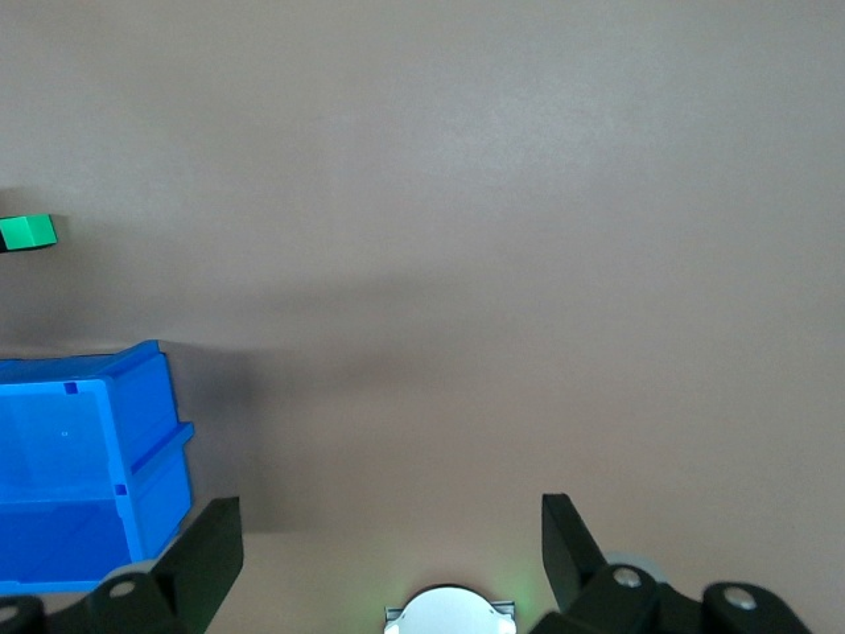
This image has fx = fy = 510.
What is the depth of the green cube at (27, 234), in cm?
57.4
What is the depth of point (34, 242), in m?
0.592
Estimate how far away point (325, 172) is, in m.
0.597
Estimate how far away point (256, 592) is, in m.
0.745
